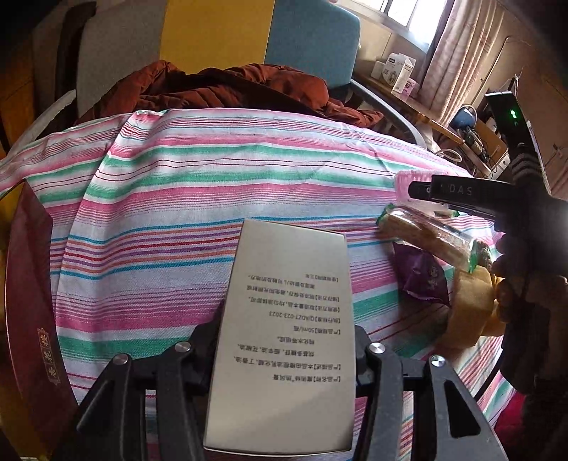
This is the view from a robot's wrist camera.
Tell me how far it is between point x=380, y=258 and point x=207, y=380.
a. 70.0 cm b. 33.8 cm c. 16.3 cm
c
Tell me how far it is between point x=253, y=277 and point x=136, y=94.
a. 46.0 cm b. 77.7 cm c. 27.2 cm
a
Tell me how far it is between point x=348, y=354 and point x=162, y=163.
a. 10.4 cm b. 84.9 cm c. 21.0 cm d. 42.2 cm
c
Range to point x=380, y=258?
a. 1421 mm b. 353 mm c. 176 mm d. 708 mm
c
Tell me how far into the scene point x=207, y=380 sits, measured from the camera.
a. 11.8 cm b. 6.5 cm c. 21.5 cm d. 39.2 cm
b
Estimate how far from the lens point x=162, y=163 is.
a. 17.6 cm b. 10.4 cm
a
